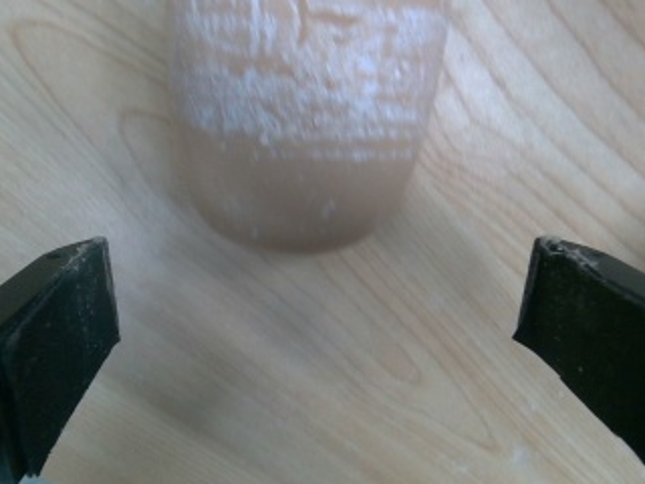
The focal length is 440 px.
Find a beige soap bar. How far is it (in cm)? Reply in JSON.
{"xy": [305, 75], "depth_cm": 8.3}
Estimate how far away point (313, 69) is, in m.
0.083
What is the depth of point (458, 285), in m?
0.137
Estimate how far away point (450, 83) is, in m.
0.112
